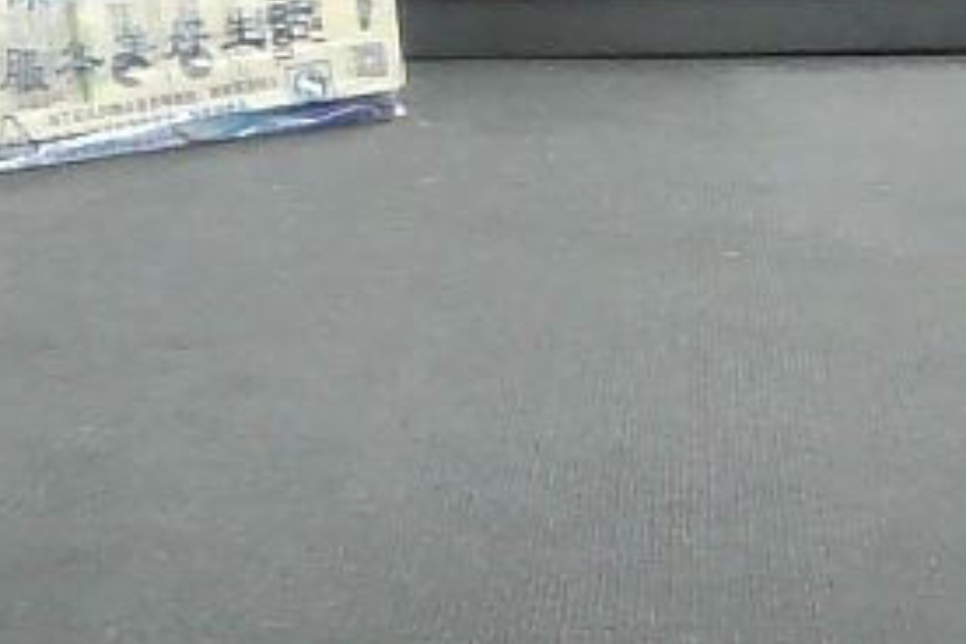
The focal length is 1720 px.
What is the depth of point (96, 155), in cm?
82.8
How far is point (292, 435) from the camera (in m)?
0.506
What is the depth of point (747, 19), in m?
1.033
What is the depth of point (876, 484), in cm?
46.8
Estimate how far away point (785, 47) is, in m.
1.032
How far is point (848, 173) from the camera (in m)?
0.769
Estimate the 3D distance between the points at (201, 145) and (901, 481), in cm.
51.0
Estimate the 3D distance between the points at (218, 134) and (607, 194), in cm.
22.4
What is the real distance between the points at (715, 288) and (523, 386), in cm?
11.8
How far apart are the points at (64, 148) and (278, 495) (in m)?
0.443
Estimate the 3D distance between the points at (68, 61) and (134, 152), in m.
0.050
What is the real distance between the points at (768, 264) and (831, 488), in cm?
21.5
